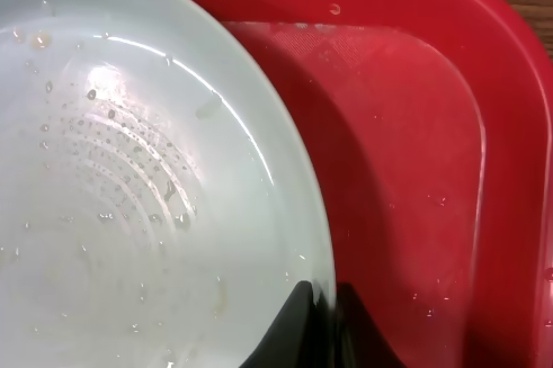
Question: Looking at the image, how far left or right of the fingertips is the red tray at (440,165), in centimetres?
Answer: 3.3 cm to the right

Question: How far in the gripper's pointing direction does the red tray at (440,165) lie beyond the fingertips, in centimetres?
Answer: 2.2 cm

Question: In the end effector frame, what up/down move lines me up with the red tray at (440,165), in centimetres?
Answer: 2.8 cm up

